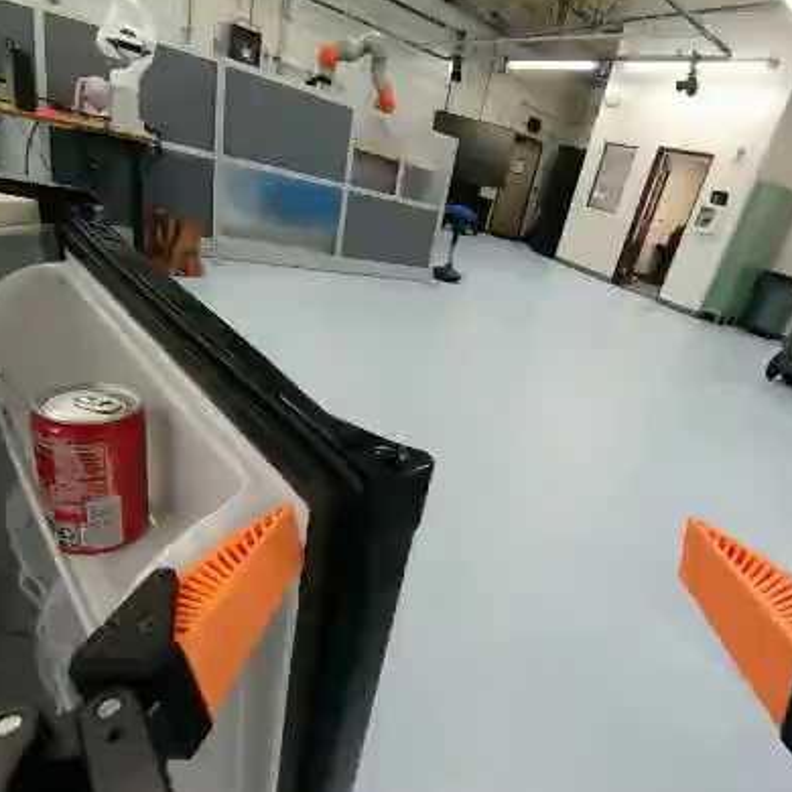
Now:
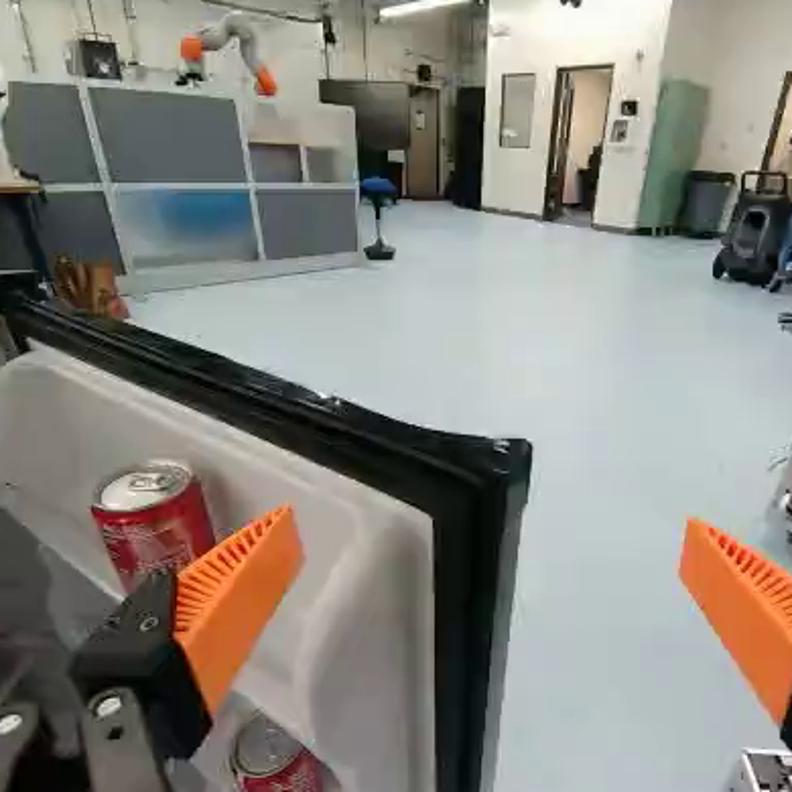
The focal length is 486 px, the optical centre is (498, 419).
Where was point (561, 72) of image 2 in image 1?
[662, 151]
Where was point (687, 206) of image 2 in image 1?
[756, 302]
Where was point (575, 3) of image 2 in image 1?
[690, 92]
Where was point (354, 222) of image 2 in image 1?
[431, 242]
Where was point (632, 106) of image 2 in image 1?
[723, 197]
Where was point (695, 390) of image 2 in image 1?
[718, 482]
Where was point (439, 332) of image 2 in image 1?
[480, 361]
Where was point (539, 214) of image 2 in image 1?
[608, 276]
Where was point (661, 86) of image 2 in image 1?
[755, 185]
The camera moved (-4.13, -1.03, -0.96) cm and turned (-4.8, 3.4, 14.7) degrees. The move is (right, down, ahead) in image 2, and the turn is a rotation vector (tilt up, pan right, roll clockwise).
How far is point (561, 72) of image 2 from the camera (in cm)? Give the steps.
Match in image 1: (662, 151)
Lens distortion: small
Corrected for the turn = (662, 151) rotated by (4.8, -3.4, -14.7) degrees = (558, 69)
Parallax in x = 558 - 561 = -3 px, too small to triangulate
Depth ~ 657.7 cm
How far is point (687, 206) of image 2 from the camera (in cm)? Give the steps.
Match in image 1: (756, 302)
Lens distortion: small
Corrected for the turn = (756, 302) rotated by (4.8, -3.4, -14.7) degrees = (684, 203)
Parallax in x = 684 - 687 = -3 px, too small to triangulate
Depth ~ 656.8 cm
